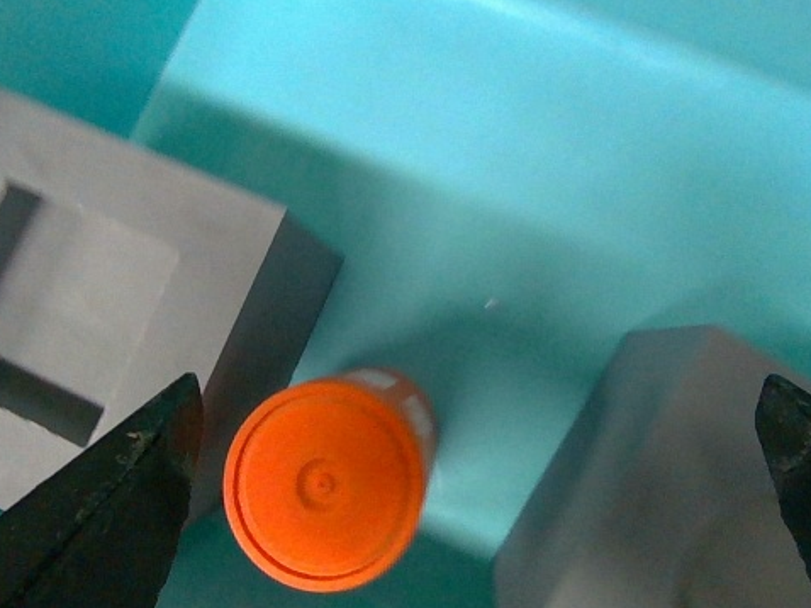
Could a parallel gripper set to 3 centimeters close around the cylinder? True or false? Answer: False
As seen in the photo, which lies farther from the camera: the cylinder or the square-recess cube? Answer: The square-recess cube
